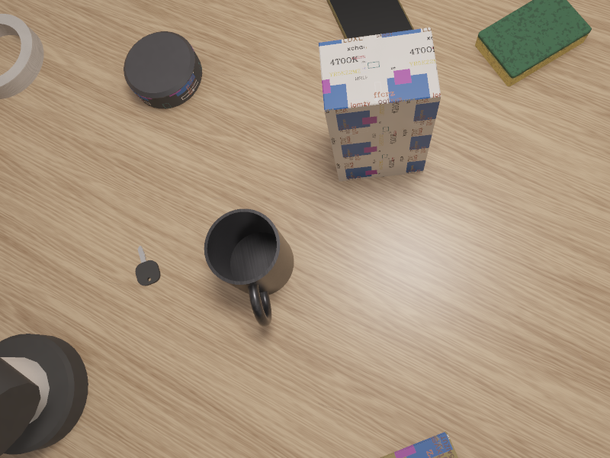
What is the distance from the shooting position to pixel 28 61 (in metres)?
0.65

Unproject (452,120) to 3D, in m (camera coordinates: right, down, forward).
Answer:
(0.161, -0.118, 0.591)

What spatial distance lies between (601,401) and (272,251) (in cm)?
34.8

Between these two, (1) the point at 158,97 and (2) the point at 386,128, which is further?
(1) the point at 158,97

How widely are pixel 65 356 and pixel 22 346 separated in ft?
0.15

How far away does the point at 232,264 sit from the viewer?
58.0 cm

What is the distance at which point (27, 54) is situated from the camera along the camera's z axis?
655mm

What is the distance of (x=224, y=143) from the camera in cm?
62.0

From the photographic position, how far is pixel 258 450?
53.5 centimetres

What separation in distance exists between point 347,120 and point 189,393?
32.0cm

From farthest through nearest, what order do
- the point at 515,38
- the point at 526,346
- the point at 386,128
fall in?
the point at 515,38 > the point at 526,346 > the point at 386,128

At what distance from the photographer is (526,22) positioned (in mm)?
580

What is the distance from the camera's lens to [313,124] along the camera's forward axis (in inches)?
24.05

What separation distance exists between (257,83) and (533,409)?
1.480 feet

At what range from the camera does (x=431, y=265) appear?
1.825 feet

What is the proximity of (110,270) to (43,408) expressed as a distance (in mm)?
153

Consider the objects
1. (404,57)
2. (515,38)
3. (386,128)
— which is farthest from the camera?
(515,38)

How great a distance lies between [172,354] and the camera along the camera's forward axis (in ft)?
1.87

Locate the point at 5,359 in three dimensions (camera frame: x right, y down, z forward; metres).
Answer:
(-0.285, 0.124, 0.516)

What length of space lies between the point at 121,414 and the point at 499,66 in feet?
1.78

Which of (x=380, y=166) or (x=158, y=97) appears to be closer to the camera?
(x=380, y=166)

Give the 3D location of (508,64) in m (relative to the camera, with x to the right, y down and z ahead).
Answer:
(0.215, -0.173, 0.572)
